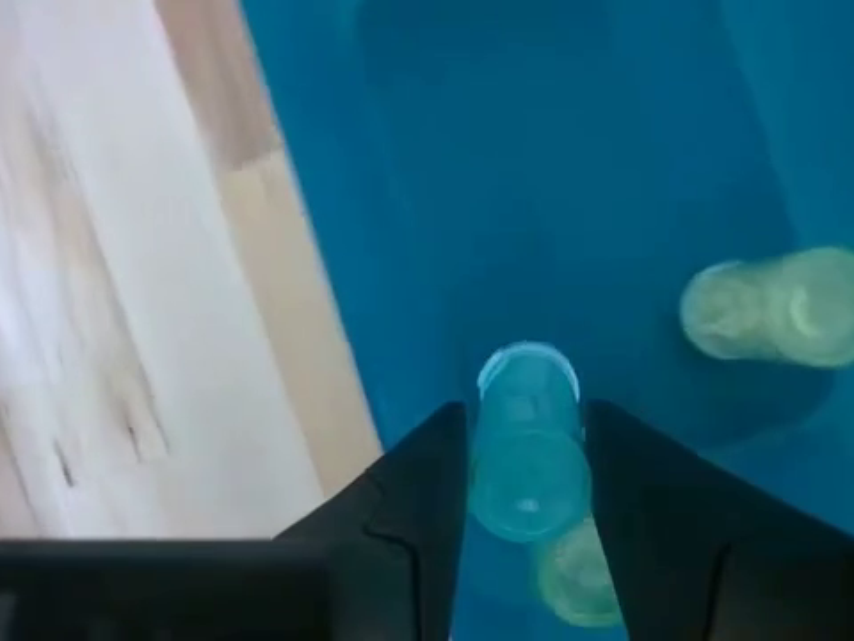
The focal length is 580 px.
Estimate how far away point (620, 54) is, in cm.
17.2
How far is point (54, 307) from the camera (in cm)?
19.1
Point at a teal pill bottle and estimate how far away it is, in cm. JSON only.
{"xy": [525, 444], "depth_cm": 9.3}
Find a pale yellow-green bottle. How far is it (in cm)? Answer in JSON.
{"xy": [785, 307], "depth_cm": 11.1}
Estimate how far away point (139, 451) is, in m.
0.189
